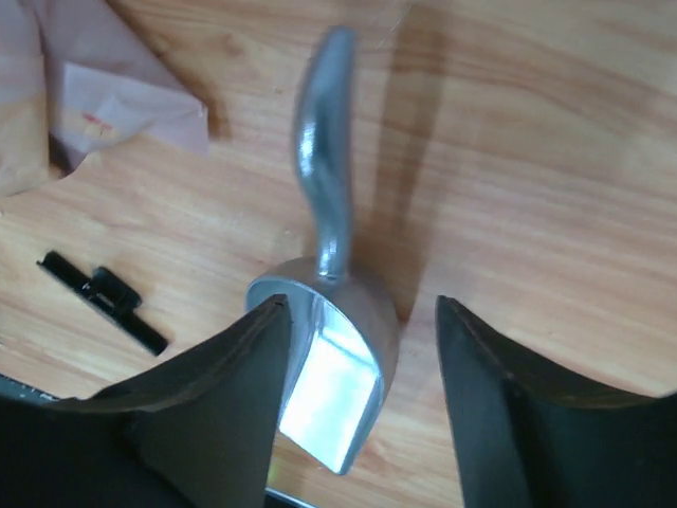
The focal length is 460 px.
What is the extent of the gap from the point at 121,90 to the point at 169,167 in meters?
0.049

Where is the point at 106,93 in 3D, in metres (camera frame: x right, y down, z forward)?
(-0.097, -0.067, 0.195)

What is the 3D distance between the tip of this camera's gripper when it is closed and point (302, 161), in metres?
0.055

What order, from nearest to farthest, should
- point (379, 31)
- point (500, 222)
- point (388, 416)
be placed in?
point (379, 31), point (500, 222), point (388, 416)

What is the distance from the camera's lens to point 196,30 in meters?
0.189

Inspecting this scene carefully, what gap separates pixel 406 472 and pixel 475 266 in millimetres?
191

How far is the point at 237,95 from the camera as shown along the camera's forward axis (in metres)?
0.199

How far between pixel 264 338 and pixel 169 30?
0.490 feet

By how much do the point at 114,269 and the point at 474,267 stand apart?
22.9cm

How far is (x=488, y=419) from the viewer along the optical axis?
86 mm

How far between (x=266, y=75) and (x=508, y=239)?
12.3cm

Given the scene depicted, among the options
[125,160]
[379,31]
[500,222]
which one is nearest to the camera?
[379,31]

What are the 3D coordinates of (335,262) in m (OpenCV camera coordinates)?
(-0.001, 0.004, 0.188)

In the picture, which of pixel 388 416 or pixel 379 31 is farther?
pixel 388 416

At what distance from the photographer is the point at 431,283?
21.9 cm

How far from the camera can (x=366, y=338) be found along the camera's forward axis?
0.184 m

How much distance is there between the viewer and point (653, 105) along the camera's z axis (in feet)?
0.475

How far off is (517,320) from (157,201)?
199 mm

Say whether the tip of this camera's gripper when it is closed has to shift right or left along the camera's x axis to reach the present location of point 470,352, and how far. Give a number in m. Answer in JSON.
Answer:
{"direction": "right", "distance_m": 0.026}

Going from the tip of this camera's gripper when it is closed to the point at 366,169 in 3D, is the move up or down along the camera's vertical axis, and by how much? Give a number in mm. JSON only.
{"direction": "up", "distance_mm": 54}

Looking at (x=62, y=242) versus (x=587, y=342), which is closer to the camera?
(x=587, y=342)

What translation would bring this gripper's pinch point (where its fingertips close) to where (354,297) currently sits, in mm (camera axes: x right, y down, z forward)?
(4, 1, 41)

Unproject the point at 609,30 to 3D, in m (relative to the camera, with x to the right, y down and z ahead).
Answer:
(0.086, -0.071, 0.138)

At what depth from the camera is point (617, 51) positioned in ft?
0.460

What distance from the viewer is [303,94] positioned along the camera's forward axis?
0.160 m

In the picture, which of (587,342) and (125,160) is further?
(125,160)

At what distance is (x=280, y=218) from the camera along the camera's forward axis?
0.229 m
